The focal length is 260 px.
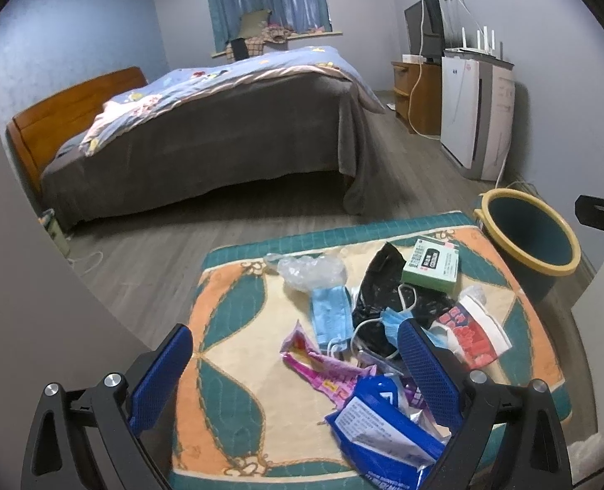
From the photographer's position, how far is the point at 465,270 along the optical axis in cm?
34.2

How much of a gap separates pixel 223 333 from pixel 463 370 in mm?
322

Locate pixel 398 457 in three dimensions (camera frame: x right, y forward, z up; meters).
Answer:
(0.085, 0.150, -0.181)

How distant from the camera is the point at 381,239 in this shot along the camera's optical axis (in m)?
0.42

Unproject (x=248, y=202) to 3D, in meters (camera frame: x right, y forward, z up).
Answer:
(-0.226, 1.054, 0.181)

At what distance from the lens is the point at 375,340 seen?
0.847 ft

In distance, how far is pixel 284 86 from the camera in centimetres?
70.5

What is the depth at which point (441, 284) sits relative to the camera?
273 millimetres

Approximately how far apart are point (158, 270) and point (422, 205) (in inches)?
39.52

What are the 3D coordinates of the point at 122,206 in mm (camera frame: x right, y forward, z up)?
(-913, 1066, 206)

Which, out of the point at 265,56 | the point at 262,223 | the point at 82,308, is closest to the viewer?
the point at 82,308

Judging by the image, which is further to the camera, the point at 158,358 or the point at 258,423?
the point at 258,423

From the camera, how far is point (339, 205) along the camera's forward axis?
941 millimetres

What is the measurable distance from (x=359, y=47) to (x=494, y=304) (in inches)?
127.26

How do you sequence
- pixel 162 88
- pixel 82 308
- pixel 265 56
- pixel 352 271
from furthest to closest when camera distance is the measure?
pixel 162 88, pixel 265 56, pixel 352 271, pixel 82 308

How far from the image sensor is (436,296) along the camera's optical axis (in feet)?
0.92

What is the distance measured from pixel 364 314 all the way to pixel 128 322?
2.467 feet

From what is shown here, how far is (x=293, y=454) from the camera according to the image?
7.94 inches

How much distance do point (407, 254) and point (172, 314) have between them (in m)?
0.64

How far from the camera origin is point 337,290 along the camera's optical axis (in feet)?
1.04

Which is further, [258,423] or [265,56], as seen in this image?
[265,56]

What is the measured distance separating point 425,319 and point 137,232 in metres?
1.21

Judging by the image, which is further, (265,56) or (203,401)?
(265,56)
